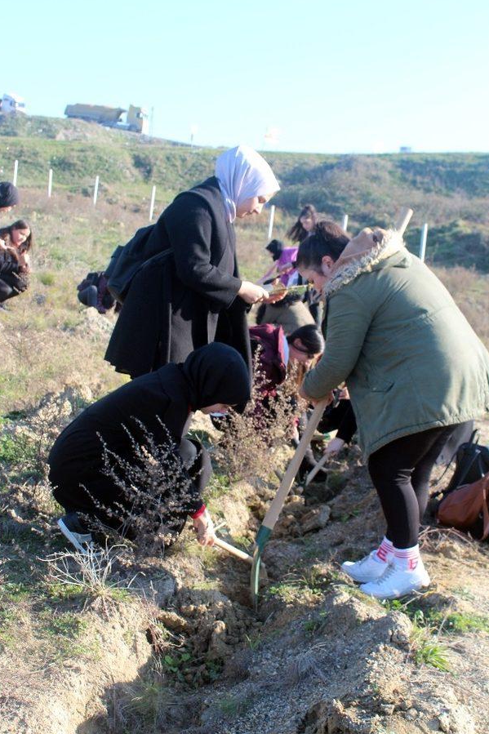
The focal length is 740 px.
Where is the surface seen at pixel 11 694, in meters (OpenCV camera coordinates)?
(-0.73, 1.02, 2.30)

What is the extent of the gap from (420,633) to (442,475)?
1.78m

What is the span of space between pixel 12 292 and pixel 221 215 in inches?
206

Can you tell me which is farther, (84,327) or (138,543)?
(84,327)

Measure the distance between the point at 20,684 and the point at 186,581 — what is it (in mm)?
1049

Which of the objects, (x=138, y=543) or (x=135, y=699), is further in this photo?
(x=138, y=543)

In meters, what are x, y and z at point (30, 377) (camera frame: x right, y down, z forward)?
(-1.72, 0.09, 5.94)

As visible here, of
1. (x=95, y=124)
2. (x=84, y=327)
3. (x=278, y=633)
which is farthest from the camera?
(x=95, y=124)

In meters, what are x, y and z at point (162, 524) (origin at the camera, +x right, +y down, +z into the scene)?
(-0.35, 0.68, 3.17)

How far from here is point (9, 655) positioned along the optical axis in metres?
2.53

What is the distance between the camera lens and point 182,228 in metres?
3.40

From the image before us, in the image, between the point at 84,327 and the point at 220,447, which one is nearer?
the point at 220,447

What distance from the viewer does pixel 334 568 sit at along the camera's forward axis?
3468 mm

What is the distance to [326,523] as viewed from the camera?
4.27 meters

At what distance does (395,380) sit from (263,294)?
39.8 inches

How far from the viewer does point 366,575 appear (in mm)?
3295

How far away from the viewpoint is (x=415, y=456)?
3052 mm

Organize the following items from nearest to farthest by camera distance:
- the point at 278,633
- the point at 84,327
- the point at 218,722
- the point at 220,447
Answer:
the point at 218,722 < the point at 278,633 < the point at 220,447 < the point at 84,327

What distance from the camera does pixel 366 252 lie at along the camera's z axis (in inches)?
118

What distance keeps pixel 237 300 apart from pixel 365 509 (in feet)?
4.97

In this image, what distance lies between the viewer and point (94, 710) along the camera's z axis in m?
2.51

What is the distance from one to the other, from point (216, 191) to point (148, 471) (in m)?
1.38

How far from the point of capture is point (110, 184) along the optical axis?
127ft
